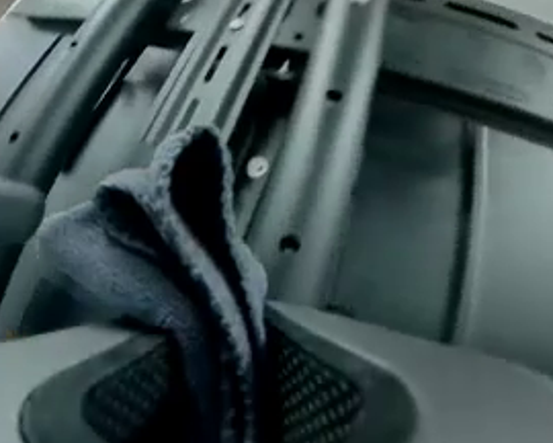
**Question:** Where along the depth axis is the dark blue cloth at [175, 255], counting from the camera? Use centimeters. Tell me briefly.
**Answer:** The camera sees the dark blue cloth at [175, 255] at a depth of 7.4 cm.

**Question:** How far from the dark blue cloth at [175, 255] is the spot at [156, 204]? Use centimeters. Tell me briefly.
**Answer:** From the spot at [156, 204] to the dark blue cloth at [175, 255] it is 1.3 cm.

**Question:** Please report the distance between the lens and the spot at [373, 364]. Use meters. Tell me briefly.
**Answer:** The spot at [373, 364] sits 0.070 m from the camera.

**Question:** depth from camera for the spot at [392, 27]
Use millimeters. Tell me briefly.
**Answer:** The depth of the spot at [392, 27] is 240 mm.

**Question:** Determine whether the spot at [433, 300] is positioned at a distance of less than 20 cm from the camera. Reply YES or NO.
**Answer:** NO

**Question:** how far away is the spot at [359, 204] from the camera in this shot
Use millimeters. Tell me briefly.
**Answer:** In camera coordinates, the spot at [359, 204] has a depth of 290 mm.

